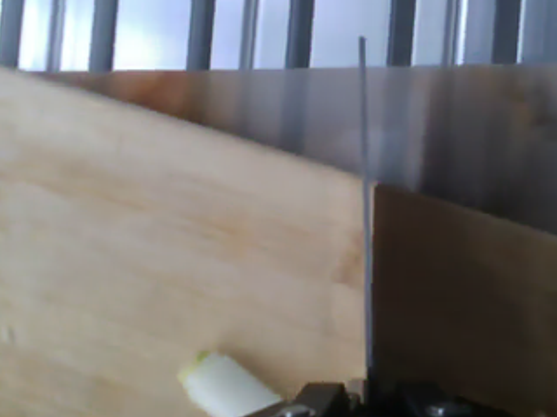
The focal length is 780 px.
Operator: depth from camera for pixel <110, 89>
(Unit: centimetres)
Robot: ~32.3 centimetres.
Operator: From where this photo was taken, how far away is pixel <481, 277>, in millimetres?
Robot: ~272 millimetres.
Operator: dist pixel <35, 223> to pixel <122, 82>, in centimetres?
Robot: ~6.3 centimetres.
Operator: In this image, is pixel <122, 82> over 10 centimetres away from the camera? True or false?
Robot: True.
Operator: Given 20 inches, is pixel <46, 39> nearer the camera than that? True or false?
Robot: True.
